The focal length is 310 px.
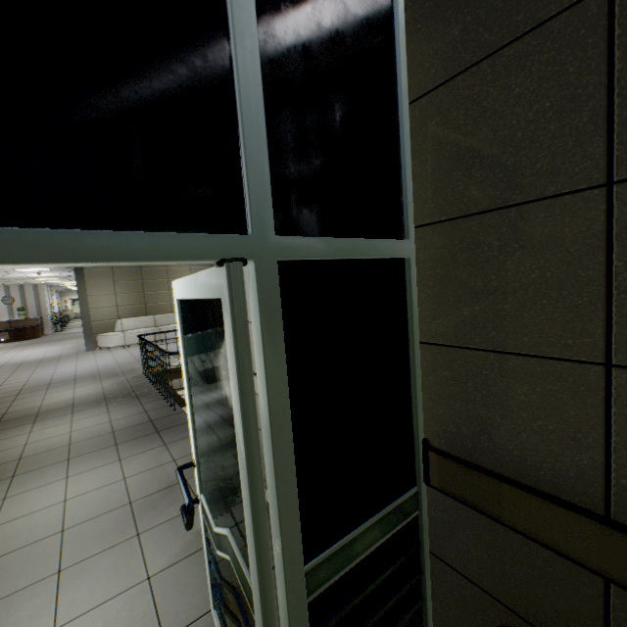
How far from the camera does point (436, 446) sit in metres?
1.35

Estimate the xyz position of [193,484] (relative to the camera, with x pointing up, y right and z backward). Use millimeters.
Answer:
(-1719, -1207, -3152)

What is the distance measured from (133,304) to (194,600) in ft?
42.8

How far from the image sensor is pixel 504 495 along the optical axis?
1089mm

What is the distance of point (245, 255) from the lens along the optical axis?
0.87 metres

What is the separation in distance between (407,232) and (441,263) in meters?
0.19

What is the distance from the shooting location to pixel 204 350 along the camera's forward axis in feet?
4.17

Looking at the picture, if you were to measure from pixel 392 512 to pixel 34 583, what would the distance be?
8.63 feet

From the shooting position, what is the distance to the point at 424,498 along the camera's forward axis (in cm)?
141

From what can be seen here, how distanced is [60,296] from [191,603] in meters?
43.1

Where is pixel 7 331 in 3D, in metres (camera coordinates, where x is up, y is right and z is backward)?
(-0.98, -16.57, -16.97)

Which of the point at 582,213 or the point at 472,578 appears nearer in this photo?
the point at 582,213

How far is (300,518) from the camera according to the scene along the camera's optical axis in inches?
40.9

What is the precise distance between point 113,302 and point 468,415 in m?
14.2

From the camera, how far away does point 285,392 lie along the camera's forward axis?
37.7 inches

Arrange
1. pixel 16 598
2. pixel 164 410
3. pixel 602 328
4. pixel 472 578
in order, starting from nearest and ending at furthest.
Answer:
pixel 602 328 → pixel 472 578 → pixel 16 598 → pixel 164 410

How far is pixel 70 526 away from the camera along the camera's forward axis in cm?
269

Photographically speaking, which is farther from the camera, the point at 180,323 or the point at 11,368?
the point at 11,368

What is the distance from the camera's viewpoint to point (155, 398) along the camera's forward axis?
5.91m

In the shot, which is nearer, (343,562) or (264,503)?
(264,503)

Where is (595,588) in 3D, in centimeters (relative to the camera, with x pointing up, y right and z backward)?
(-84, 86, -95)

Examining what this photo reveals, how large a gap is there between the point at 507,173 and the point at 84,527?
381 cm

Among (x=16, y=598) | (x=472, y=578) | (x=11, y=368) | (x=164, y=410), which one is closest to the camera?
(x=472, y=578)
